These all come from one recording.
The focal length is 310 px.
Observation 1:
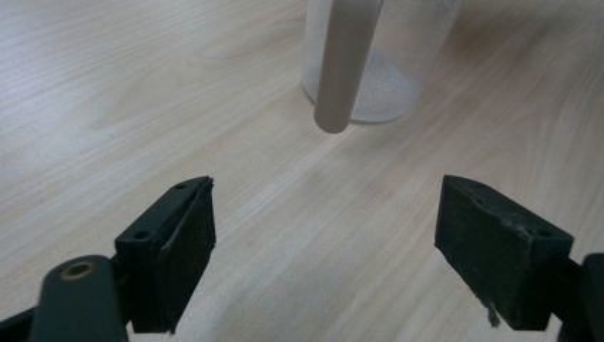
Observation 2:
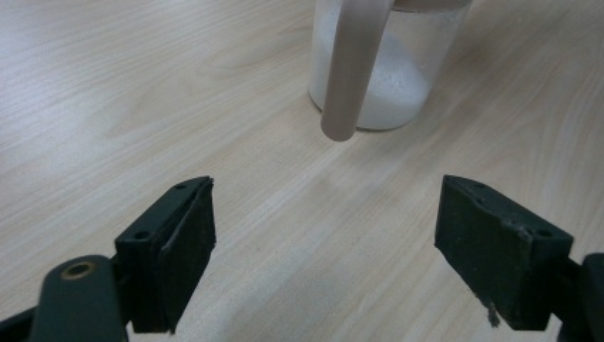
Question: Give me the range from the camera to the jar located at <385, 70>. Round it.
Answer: approximately 6 inches

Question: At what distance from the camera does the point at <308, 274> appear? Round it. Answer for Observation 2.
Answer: approximately 5 inches

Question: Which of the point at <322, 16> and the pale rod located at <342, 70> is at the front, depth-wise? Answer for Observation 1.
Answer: the pale rod located at <342, 70>

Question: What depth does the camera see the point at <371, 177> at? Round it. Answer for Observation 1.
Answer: approximately 7 inches

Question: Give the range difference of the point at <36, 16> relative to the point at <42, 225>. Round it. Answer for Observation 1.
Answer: approximately 4 inches

